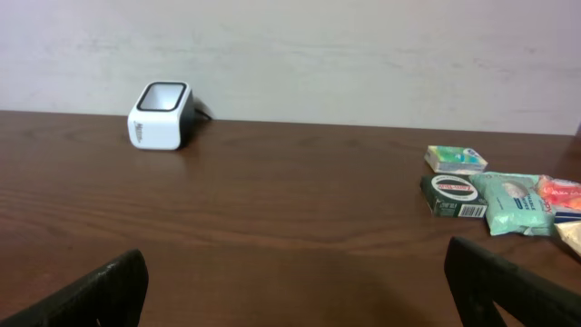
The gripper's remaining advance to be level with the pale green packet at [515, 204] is 22.6 centimeters.
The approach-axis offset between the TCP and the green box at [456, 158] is 34.2 centimeters.
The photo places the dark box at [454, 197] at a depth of 36.9 centimeters.
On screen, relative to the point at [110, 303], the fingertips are higher.
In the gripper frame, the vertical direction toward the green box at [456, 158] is down.
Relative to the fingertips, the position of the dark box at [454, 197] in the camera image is higher.
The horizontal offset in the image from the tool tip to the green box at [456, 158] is 25.6 centimeters to the right.
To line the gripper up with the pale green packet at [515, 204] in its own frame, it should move 27.0 centimeters to the right and 12.0 centimeters down.
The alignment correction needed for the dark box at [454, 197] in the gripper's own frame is 20.8 centimeters to the right and 12.3 centimeters down.
